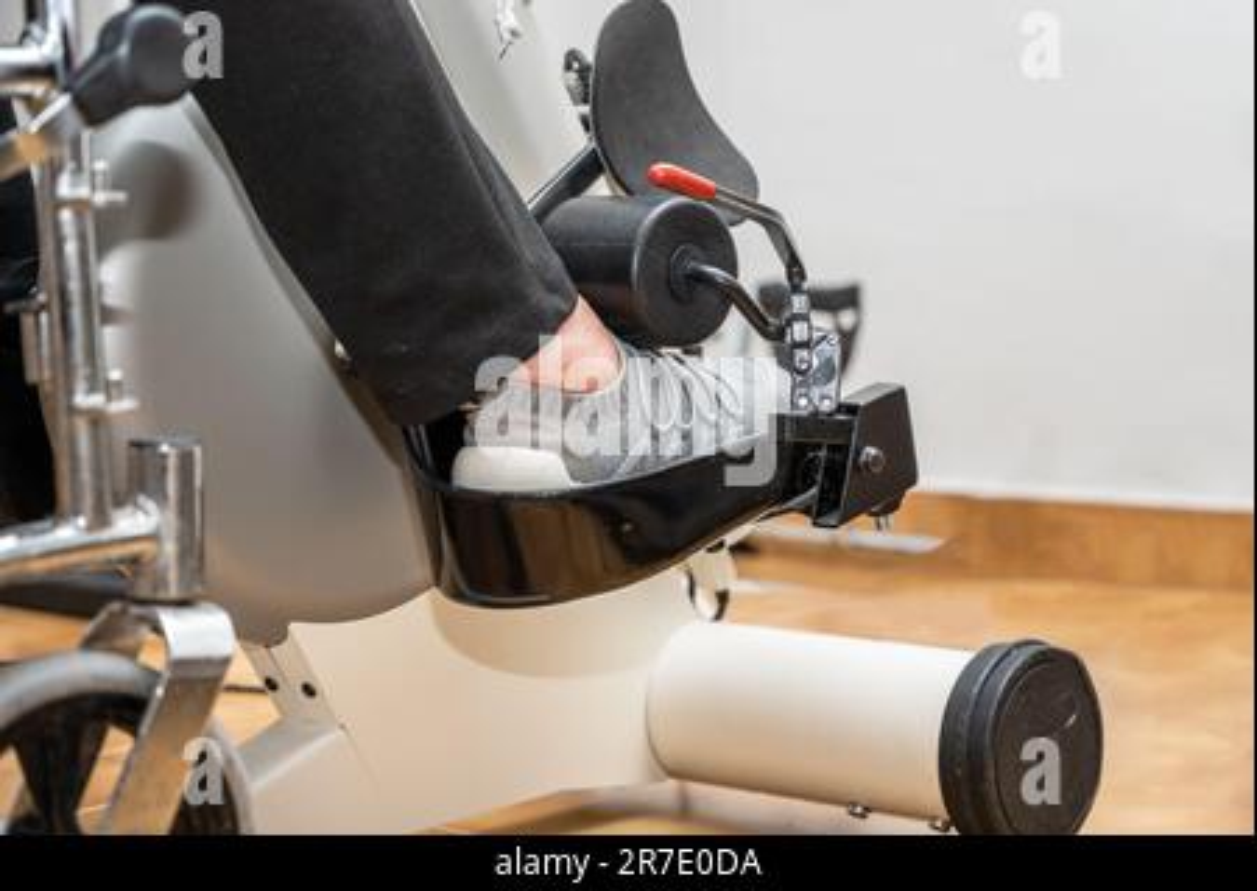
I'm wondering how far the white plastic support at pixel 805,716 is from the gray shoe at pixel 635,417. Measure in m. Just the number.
0.47
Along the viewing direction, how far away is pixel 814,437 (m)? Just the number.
2.07
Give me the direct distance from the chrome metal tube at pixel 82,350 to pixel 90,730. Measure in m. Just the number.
0.23
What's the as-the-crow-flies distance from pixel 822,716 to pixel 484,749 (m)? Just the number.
0.29
